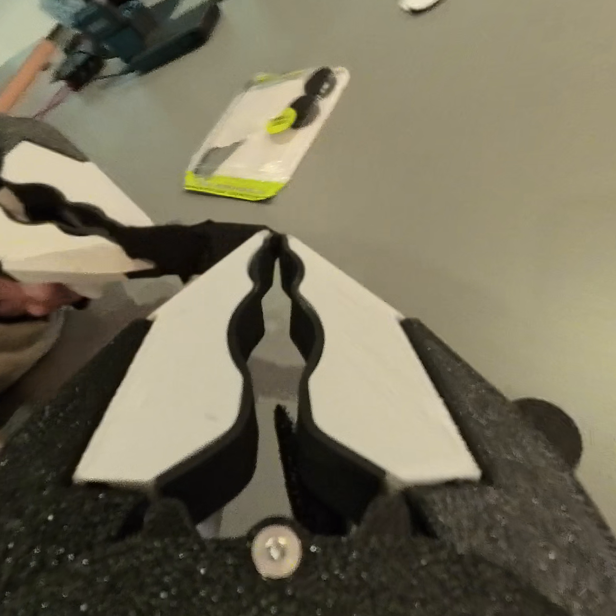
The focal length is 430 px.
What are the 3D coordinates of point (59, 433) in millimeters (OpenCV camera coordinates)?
(-41, 20, 69)

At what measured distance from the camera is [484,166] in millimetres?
219

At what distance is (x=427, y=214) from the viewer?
0.733 ft

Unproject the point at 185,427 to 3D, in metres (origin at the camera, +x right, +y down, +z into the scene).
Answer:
(-0.021, 0.020, 0.071)

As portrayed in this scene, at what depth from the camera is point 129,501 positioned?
61 millimetres

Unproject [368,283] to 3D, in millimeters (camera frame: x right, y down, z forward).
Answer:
(31, -14, 221)

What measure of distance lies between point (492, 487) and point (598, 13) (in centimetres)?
27.5

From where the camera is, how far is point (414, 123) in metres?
0.257

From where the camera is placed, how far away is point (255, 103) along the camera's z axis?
0.357 m

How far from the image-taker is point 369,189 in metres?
0.250

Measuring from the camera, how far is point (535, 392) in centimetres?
16.5

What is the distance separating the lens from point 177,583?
0.165 feet

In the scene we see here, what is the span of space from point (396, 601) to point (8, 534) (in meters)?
0.050

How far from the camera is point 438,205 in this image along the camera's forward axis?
221 mm
